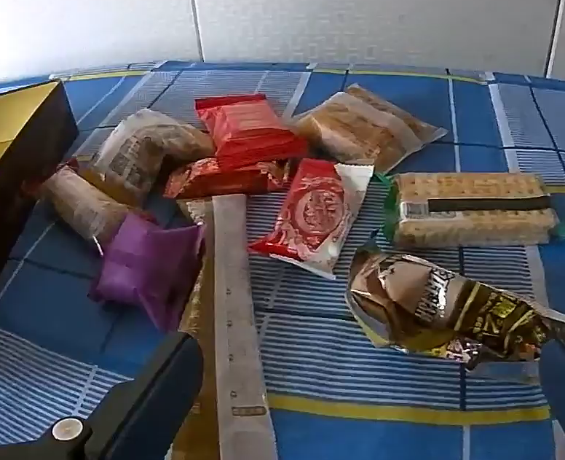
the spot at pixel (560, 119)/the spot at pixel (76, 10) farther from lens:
the spot at pixel (76, 10)
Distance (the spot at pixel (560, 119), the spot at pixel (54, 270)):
15.2 inches
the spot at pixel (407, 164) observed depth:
11.2 inches
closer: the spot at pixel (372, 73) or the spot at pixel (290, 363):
the spot at pixel (290, 363)
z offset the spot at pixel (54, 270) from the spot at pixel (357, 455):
3.8 inches
